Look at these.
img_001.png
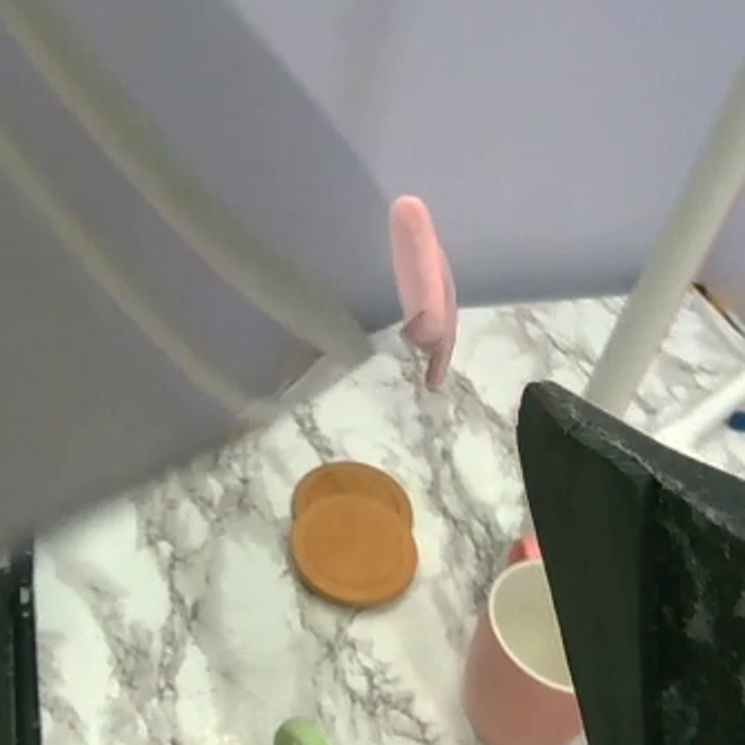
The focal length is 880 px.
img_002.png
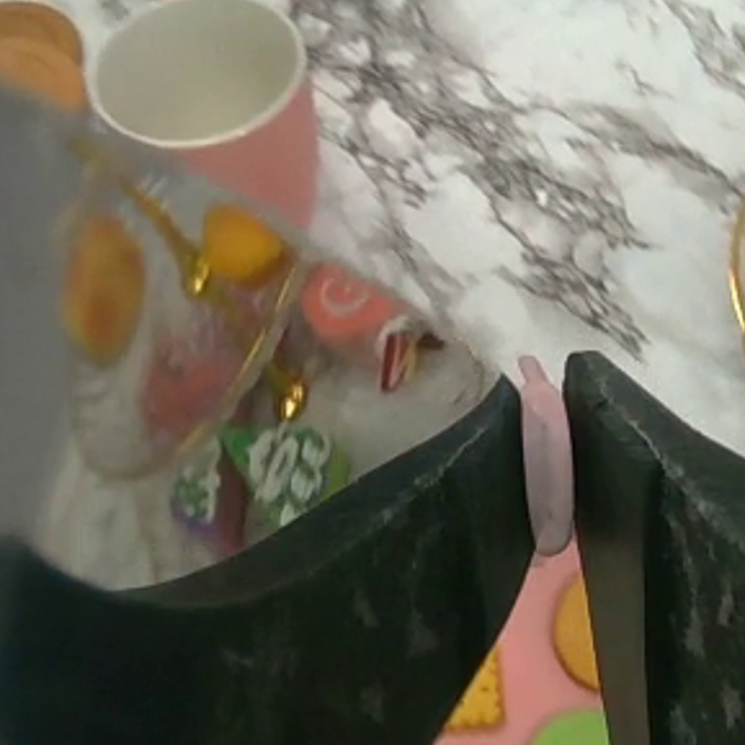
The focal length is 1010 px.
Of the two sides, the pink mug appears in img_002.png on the left.
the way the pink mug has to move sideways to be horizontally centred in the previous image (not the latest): left.
